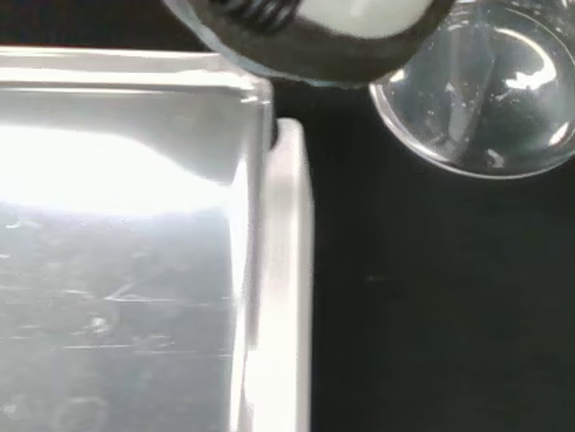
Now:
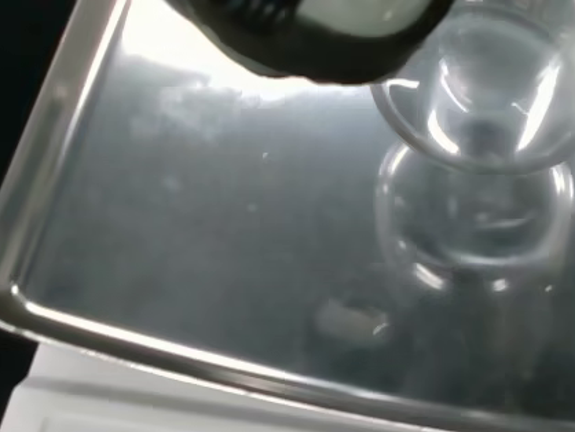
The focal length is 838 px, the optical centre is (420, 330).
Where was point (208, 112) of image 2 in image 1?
out of view
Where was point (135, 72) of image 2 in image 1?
out of view
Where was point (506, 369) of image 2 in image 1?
out of view
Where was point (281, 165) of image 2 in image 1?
out of view
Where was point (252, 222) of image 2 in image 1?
out of view
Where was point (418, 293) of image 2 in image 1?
out of view
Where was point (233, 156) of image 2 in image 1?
out of view
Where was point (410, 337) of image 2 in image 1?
out of view
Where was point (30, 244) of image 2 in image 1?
out of view
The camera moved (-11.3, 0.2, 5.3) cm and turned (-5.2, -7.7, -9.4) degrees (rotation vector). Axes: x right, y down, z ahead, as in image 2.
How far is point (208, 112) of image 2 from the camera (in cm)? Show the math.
Same point in image 1: out of view, so can't triangulate
Depth ~ 18.7 cm
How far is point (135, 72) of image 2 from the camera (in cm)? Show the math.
Same point in image 1: out of view, so can't triangulate
Depth ~ 19.0 cm
